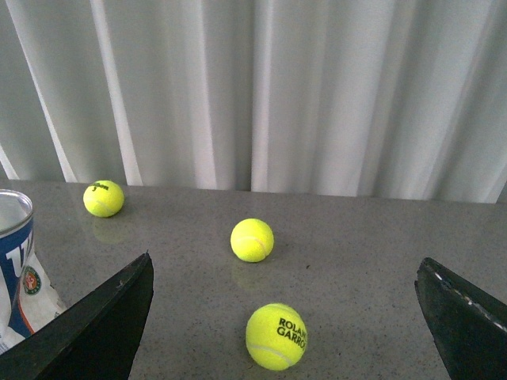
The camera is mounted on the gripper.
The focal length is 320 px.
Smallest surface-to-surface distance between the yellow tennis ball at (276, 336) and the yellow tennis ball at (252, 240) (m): 0.125
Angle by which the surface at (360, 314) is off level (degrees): 0
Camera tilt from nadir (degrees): 61
